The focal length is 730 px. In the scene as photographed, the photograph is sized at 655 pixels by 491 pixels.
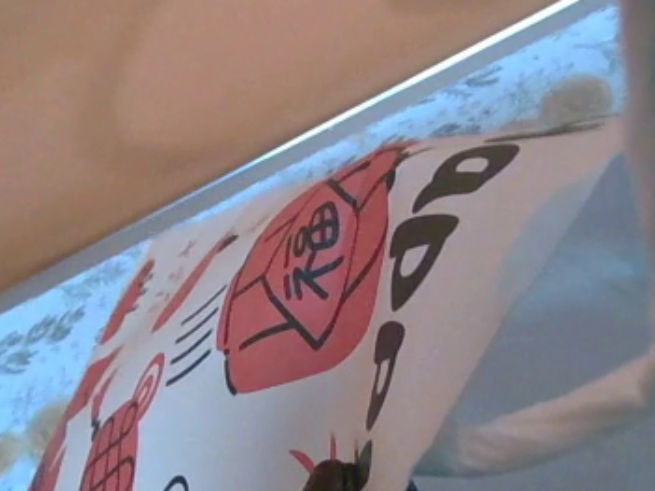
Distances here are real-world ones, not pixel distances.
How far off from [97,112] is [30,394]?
182 millimetres

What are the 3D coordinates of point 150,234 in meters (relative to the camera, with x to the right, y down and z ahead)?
(-0.122, -0.008, 0.504)

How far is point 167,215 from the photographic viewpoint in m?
0.513

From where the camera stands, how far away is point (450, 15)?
0.477 m

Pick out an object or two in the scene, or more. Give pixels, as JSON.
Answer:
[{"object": "paper bag", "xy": [213, 361]}]

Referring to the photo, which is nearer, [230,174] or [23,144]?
[23,144]

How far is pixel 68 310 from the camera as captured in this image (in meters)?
0.485

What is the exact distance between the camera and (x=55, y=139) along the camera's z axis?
475 millimetres

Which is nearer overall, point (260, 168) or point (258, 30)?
point (258, 30)

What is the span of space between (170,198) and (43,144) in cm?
9.5

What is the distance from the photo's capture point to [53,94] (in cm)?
45.3

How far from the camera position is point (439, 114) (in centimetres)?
44.6

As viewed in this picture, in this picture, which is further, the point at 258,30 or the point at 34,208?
the point at 34,208

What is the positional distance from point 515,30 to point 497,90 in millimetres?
56

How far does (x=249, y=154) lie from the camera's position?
519 mm

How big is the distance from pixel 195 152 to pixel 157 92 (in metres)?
0.054

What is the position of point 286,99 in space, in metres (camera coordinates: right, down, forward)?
(-0.028, -0.099, 0.495)

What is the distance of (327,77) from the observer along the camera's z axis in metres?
0.489
